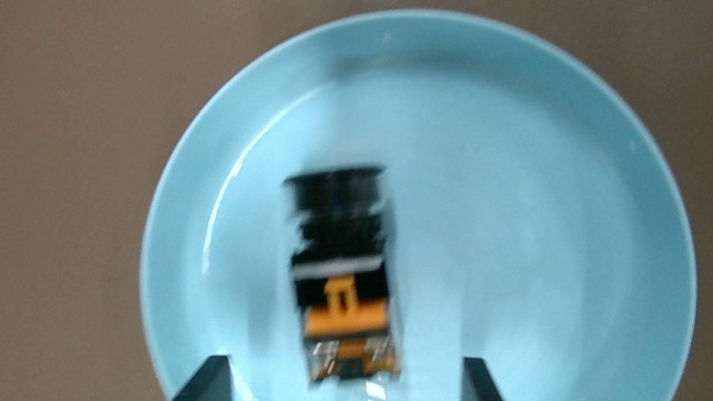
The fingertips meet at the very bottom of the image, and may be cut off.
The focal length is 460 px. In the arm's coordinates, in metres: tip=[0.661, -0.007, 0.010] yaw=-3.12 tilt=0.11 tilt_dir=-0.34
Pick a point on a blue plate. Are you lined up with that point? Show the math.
Blue plate: at (544, 254)
Where the gripper would land: (347, 386)
Error right in the picture ≈ 0.069 m
Error up in the picture ≈ 0.048 m
Picture right, in the arm's axes = (cos(yaw), sin(yaw)) = (cos(-3.12), sin(-3.12)) = (-1.000, -0.022)
Picture up, in the arm's axes = (-sin(yaw), cos(yaw)) = (0.022, -1.000)
Move = error right · picture right + error up · picture up = 0.069 · (-1.000, -0.022) + 0.048 · (0.022, -1.000) = (-0.068, -0.050) m
Target = tip + move = (0.661, -0.007) + (-0.068, -0.050) = (0.593, -0.057) m
Length of the move = √((-0.068)² + (-0.050)²) = 0.084 m
Lined up (within 0.02 m)? 0.084 ≥ 0.02, so no
